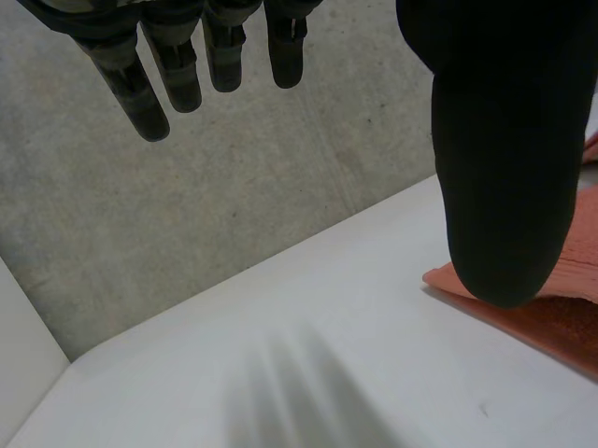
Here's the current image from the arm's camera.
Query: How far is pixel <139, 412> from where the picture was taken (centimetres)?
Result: 33.8 centimetres
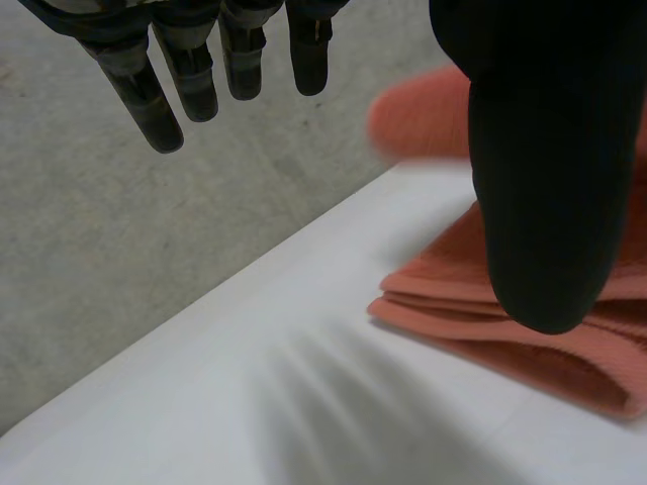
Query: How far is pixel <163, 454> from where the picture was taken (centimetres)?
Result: 30.0 centimetres
